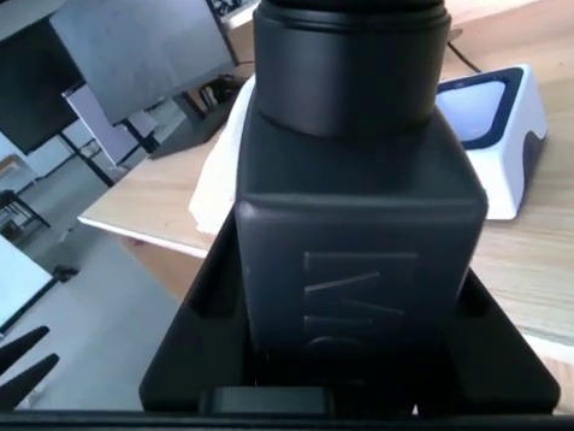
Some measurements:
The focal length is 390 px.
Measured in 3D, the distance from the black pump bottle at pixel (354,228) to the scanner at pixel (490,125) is 277 mm.
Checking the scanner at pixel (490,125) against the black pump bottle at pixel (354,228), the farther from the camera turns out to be the scanner.
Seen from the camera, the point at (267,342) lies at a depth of 72 mm.
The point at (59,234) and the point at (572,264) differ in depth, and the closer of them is the point at (572,264).
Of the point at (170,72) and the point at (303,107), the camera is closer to the point at (303,107).
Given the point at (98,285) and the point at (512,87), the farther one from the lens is the point at (98,285).
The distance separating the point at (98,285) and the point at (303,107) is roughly 2927 mm.
